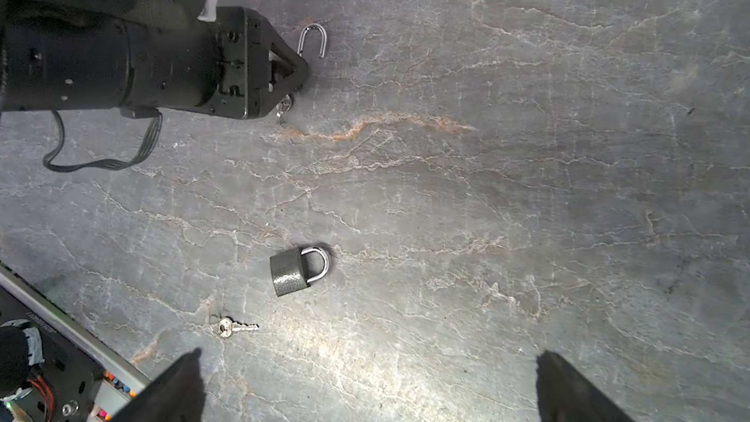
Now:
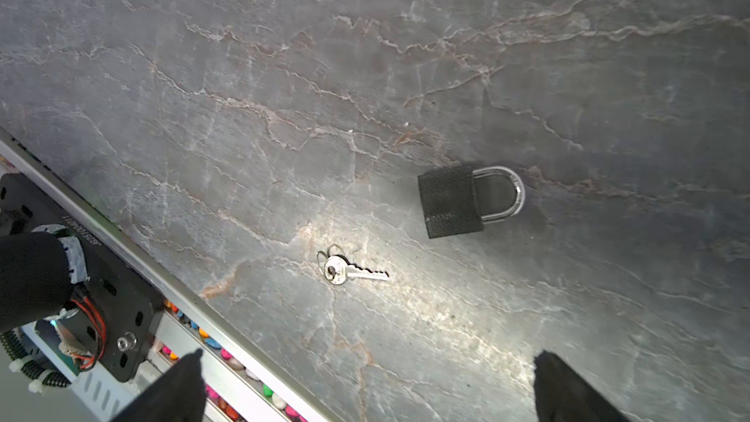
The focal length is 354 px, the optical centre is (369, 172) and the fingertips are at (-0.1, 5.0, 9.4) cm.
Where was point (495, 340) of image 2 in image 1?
[322, 361]
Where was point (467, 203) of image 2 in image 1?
[298, 271]
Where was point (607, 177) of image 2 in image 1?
[373, 248]
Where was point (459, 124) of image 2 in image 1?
[296, 222]
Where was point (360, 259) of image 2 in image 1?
[240, 317]
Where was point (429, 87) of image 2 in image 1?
[279, 201]
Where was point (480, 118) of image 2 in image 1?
[307, 218]
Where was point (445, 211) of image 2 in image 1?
[286, 278]
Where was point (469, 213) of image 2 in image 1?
[300, 278]
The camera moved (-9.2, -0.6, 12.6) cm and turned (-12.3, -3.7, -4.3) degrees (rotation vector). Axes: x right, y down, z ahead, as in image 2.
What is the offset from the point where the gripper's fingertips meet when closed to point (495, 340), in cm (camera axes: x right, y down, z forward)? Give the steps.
Same point in image 1: (322, 361)
Lens distortion: small
Corrected for the turn = (322, 361) rotated by (12.3, 3.7, 4.3) degrees = (338, 268)
Disparity in x = 338 - 495 = -157 px
Pixels from centre = 338 - 369 = -31 px
Depth = (focal length · move right - pixels from centre · move ahead) / disparity = (354 · (-9.2) - (-31) · 12.6) / (-157) = (-3256.8 - (-390.6)) / (-157) = -2866.2 / (-157) = 18.3 cm
Right of the camera ≈ 6.5 cm
Down from the camera ≈ 8.2 cm
From the fingertips = (right, down, depth) - fingertips = (6.5, 8.2, 18.3) - (-0.1, 5.0, 9.4) = (6.6, 3.2, 8.9) cm
If I closed now, would that point be between the fingertips? no
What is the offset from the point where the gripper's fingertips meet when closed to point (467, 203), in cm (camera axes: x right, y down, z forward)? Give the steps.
Same point in image 1: (298, 271)
Lens distortion: small
Corrected for the turn = (298, 271) rotated by (12.3, 3.7, 4.3) degrees = (319, 188)
Disparity in x = 319 - 467 = -148 px
Pixels from centre = 319 - 369 = -50 px
Depth = (focal length · move right - pixels from centre · move ahead) / disparity = (354 · (-9.2) - (-50) · 12.6) / (-148) = (-3256.8 - (-630)) / (-148) = -2626.8 / (-148) = 17.7 cm
Right of the camera = (x - centre x) · depth / focal length = (467 - 369) · 17.7 / 354 = 4.9 cm
Down from the camera = (y - centre y) · depth / focal length = (203 - 172) · 17.7 / 354 = 1.5 cm
From the fingertips = (right, down, depth) - fingertips = (4.9, 1.5, 17.7) - (-0.1, 5.0, 9.4) = (5.0, -3.5, 8.3) cm
If I closed now, would that point be between the fingertips? no
